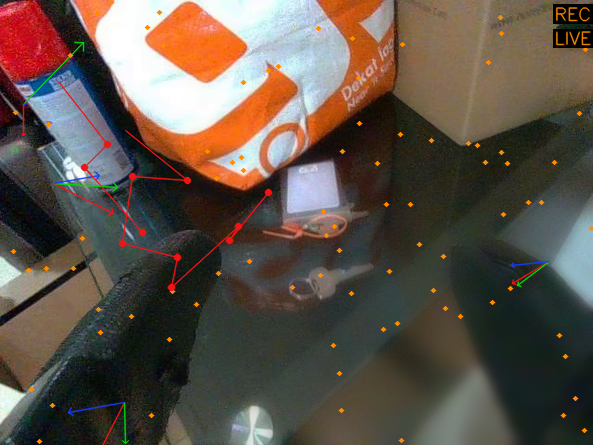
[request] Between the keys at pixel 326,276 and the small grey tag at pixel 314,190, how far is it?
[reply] Approximately 104 millimeters.
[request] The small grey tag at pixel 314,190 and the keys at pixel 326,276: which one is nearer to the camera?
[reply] The keys is the nearer one.
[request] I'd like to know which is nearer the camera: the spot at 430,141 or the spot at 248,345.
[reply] The spot at 248,345 is in front.
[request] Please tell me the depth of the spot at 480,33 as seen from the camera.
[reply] 325 millimeters from the camera.
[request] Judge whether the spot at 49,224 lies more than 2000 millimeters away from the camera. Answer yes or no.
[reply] no
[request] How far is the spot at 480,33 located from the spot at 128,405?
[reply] Around 378 millimeters.
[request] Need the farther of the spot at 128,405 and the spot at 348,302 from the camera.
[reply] The spot at 348,302 is the more distant one.
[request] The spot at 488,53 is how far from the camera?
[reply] 332 millimeters.
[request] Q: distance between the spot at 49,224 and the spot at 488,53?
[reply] Around 1051 millimeters.
